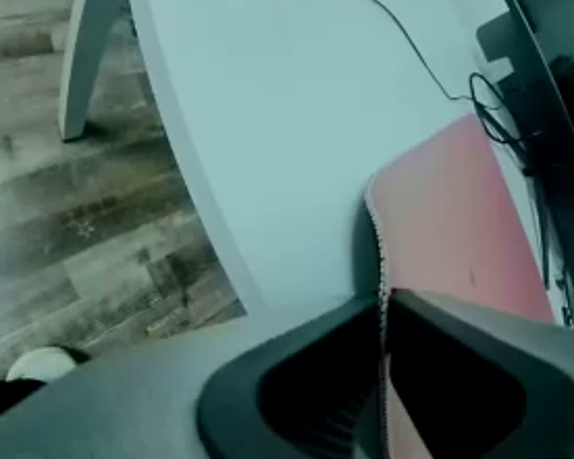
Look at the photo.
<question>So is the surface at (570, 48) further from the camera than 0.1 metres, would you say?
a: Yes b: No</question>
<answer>a: Yes</answer>
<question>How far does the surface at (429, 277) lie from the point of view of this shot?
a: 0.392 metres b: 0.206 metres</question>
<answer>b: 0.206 metres</answer>
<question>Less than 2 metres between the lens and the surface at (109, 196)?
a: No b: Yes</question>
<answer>b: Yes</answer>
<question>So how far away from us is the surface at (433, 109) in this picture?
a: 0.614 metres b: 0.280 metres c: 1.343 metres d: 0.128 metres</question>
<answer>b: 0.280 metres</answer>
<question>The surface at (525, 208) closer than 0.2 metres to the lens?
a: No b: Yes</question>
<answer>a: No</answer>
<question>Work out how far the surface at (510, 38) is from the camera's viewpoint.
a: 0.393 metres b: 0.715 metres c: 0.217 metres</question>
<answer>a: 0.393 metres</answer>
